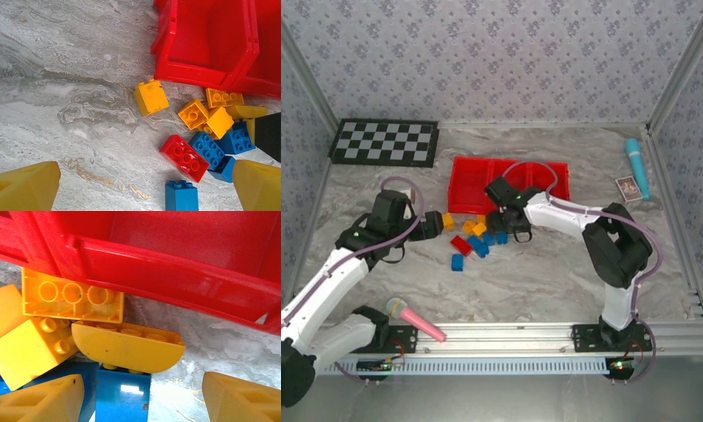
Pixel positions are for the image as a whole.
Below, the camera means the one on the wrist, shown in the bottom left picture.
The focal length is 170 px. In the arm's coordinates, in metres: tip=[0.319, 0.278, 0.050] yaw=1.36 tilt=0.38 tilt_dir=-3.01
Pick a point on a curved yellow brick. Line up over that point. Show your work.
Curved yellow brick: pixel (128, 347)
Where the gripper would land: (143, 380)
Error right in the picture ≈ -0.007 m
Error up in the picture ≈ 0.019 m
Picture right, in the arm's axes = (cos(yaw), sin(yaw)) = (cos(1.36), sin(1.36)) = (0.209, 0.978)
Picture up, in the arm's axes = (-sin(yaw), cos(yaw)) = (-0.978, 0.209)
Move = error right × picture right + error up × picture up = -0.007 × (0.209, 0.978) + 0.019 × (-0.978, 0.209) = (-0.020, -0.003) m
New position = tip + move = (0.319, 0.278) + (-0.020, -0.003) = (0.299, 0.275) m
Distance to move = √((-0.020)² + (-0.003)²) = 0.02022 m
Lined up before the move (within 0.02 m)? 0.02022 ≥ 0.02, so no
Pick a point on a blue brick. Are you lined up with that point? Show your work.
Blue brick: pixel (123, 395)
Where the gripper would land: (143, 380)
Error right in the picture ≈ -0.011 m
Error up in the picture ≈ -0.010 m
Picture right, in the arm's axes = (cos(yaw), sin(yaw)) = (cos(1.36), sin(1.36)) = (0.209, 0.978)
Picture up, in the arm's axes = (-sin(yaw), cos(yaw)) = (-0.978, 0.209)
Move = error right × picture right + error up × picture up = -0.011 × (0.209, 0.978) + (-0.010) × (-0.978, 0.209) = (0.007, -0.013) m
New position = tip + move = (0.319, 0.278) + (0.007, -0.013) = (0.326, 0.265) m
Distance to move = √(0.007² + (-0.013)²) = 0.015 m
Lined up (within 0.02 m)? 0.015 < 0.02, so yes
